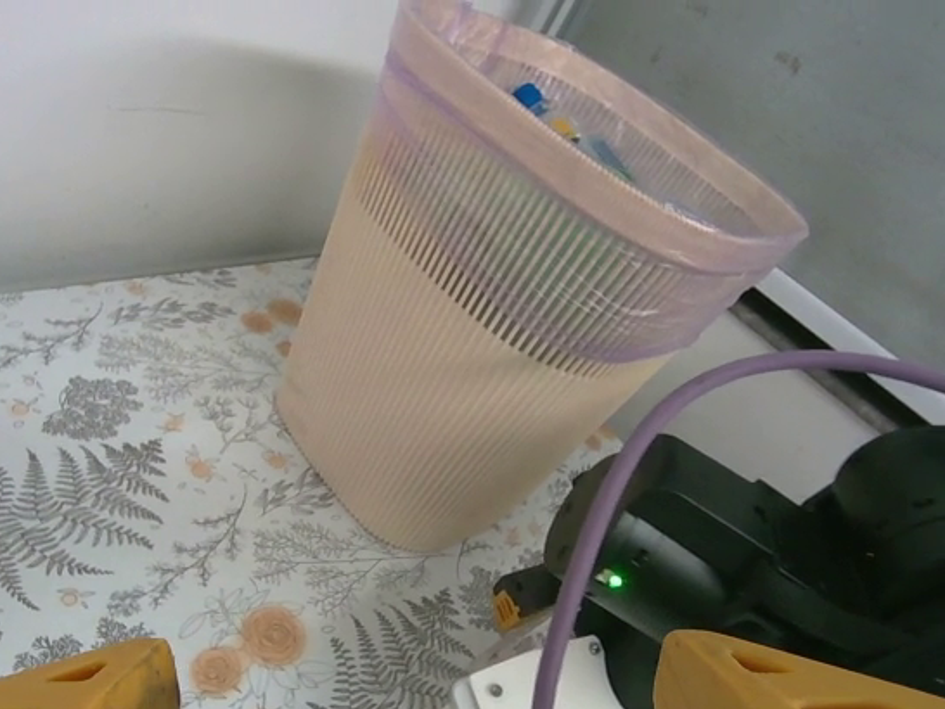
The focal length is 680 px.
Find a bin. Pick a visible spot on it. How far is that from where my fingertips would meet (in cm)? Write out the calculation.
Where the fingertips would meet: pixel (416, 668), depth: about 9.3 cm
Bin: pixel (482, 346), depth: about 36.8 cm
Ahead = object depth - fingertip depth = 36.8 - 9.3 = 27.5 cm
Right of the fingertips: about 4.1 cm
Down from the fingertips: about -7.2 cm
Total distance = sqrt(ahead^2 + right^2 + down^2) = sqrt(27.5^2 + 4.1^2 + (-7.2)^2) = 28.7 cm
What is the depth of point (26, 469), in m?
0.42
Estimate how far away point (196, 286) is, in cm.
61.2
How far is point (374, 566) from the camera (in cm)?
48.1
